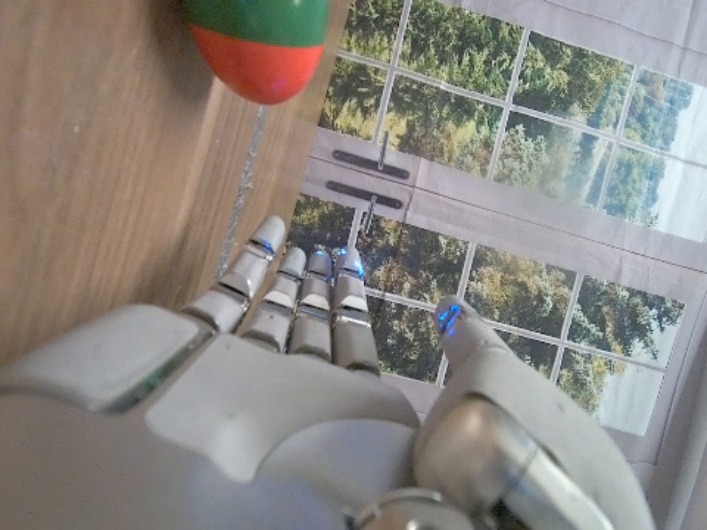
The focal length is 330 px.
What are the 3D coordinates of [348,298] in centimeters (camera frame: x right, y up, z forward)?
(-0.2, -1.3, 14.0)

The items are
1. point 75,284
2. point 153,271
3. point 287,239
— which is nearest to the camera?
point 75,284

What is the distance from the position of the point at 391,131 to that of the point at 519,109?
0.214m

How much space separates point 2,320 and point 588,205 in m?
0.676

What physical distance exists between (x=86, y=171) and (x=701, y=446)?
2.916 feet

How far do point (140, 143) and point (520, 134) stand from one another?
56.1 centimetres

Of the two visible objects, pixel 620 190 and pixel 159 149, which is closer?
pixel 159 149

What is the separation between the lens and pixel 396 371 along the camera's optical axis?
0.537 metres

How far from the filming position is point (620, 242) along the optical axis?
1.800 ft

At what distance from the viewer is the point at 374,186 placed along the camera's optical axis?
0.529 m

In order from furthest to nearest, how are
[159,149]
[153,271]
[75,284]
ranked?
[153,271] → [159,149] → [75,284]

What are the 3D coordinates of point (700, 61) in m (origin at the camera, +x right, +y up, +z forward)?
(0.578, 0.313, 0.542)

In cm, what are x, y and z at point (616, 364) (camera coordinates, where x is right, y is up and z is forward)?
(46.0, -16.1, 55.7)

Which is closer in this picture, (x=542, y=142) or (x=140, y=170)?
(x=140, y=170)

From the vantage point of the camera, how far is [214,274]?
253mm

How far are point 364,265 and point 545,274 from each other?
0.308 metres

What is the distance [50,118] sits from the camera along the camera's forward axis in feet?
0.318

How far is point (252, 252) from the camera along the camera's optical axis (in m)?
0.146

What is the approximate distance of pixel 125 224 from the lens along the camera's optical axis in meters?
0.139

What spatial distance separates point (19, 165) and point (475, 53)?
0.600m

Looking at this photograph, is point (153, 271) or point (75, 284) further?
point (153, 271)

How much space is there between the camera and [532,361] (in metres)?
0.550

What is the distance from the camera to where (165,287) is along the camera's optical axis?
186 mm
